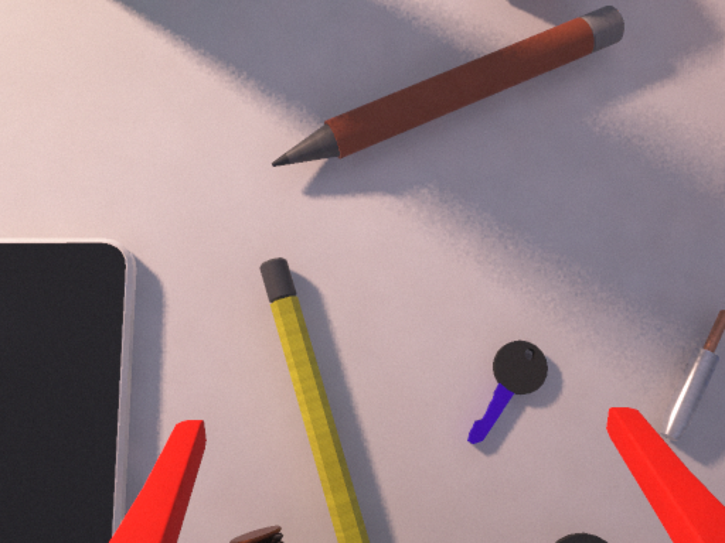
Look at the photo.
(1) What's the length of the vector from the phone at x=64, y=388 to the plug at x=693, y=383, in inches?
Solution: 8.4 inches
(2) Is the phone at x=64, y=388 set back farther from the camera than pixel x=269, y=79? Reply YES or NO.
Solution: NO
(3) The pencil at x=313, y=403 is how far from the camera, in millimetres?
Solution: It's about 228 millimetres away.
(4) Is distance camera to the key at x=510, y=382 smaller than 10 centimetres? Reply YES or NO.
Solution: NO
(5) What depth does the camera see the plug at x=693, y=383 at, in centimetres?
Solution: The depth is 24.0 centimetres.
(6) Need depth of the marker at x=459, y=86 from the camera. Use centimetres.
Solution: The camera is 25.0 centimetres from the marker at x=459, y=86.
